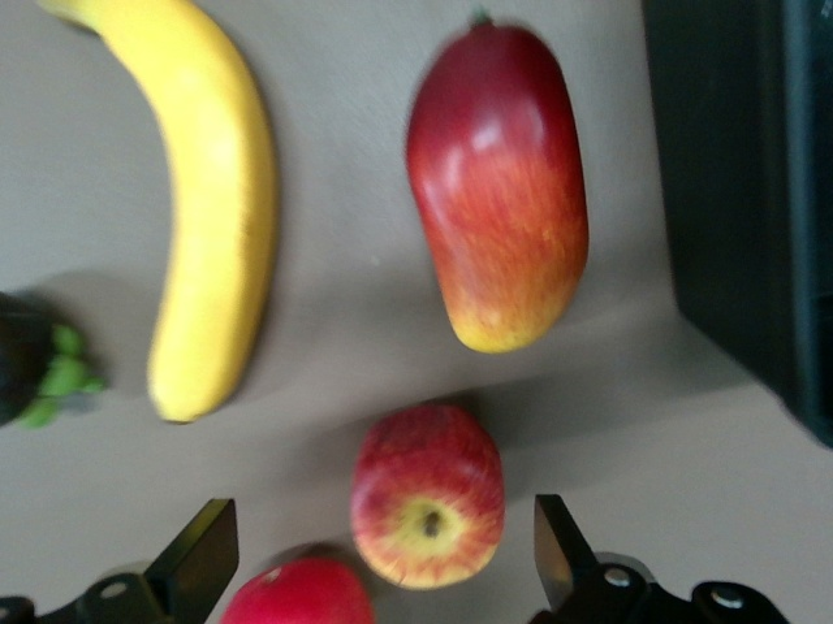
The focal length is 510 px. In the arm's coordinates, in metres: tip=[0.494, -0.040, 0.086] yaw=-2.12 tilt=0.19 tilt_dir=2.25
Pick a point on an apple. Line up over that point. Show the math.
Apple: at (427, 512)
Going straight down, the gripper lands at: (400, 446)
Gap right in the picture: about 0.010 m
Gap up in the picture: about -0.024 m
Picture right, in the arm's axes = (cos(yaw), sin(yaw)) = (cos(-2.12), sin(-2.12)) = (-0.522, -0.853)
Picture up, in the arm's axes = (-sin(yaw), cos(yaw)) = (0.853, -0.522)
Move = gap right * picture right + gap up * picture up = 0.010 * (-0.522, -0.853) + (-0.024) * (0.853, -0.522) = (-0.026, 0.004) m
Target = tip + move = (0.494, -0.040) + (-0.026, 0.004) = (0.468, -0.036) m
Length of the move = sqrt((-0.026)^2 + 0.004^2) = 0.026 m
Already lined up (within 0.02 m)? 0.026 >= 0.02, so no
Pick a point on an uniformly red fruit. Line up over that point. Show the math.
Uniformly red fruit: at (301, 596)
Going straight down, the gripper lands at: (400, 446)
Gap right in the picture: about -0.051 m
Gap up in the picture: about -0.084 m
Picture right, in the arm's axes = (cos(yaw), sin(yaw)) = (cos(-2.12), sin(-2.12)) = (-0.522, -0.853)
Picture up, in the arm's axes = (-sin(yaw), cos(yaw)) = (0.853, -0.522)
Move = gap right * picture right + gap up * picture up = -0.051 * (-0.522, -0.853) + (-0.084) * (0.853, -0.522) = (-0.045, 0.087) m
Target = tip + move = (0.494, -0.040) + (-0.045, 0.087) = (0.449, 0.047) m
Length of the move = sqrt((-0.045)^2 + 0.087^2) = 0.098 m
Already lined up (within 0.02 m)? 0.098 >= 0.02, so no
